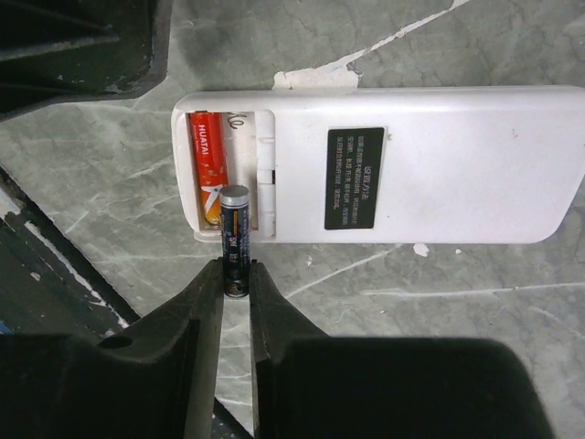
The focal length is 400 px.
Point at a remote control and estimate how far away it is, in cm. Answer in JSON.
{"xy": [441, 164], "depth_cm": 12.6}
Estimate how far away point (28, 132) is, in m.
0.15
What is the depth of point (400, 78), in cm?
12.9
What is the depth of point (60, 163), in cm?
15.4
